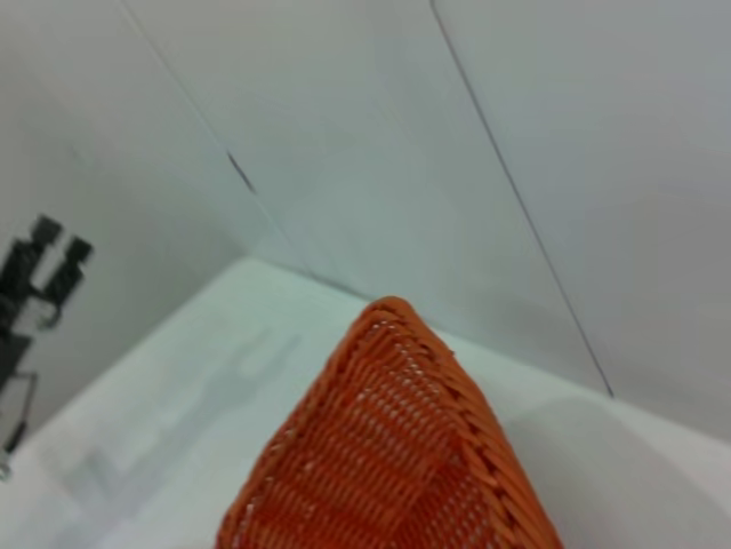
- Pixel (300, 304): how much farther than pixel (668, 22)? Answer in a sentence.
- The front-to-back separation from pixel (668, 22) back to pixel (300, 304) is 512 millimeters.
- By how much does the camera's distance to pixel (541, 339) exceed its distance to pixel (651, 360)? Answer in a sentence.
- Along the optical axis, pixel (541, 339) is offset behind pixel (651, 360) by 77 millimeters.
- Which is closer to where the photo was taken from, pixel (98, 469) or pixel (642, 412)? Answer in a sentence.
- For pixel (98, 469) versus pixel (642, 412), closer to the camera is pixel (642, 412).
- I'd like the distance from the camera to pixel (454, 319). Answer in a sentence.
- The scene depth at pixel (454, 319) is 550 millimeters.
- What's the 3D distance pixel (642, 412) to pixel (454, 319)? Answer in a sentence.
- distance from pixel (642, 412) to pixel (454, 319) is roughly 163 millimeters
